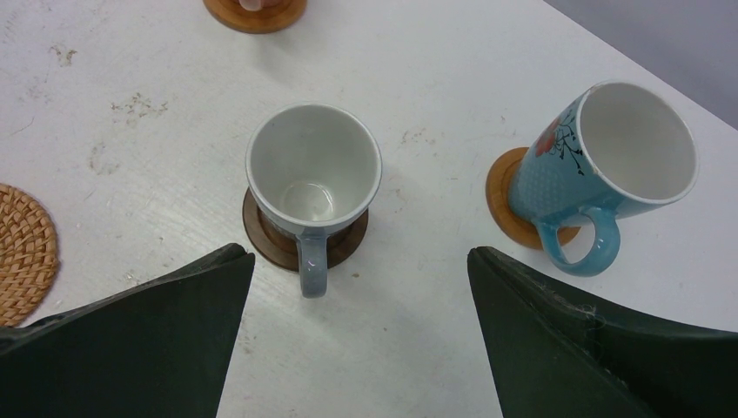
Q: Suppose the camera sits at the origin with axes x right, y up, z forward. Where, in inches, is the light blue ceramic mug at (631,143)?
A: [7.2, 1.8, 10.1]
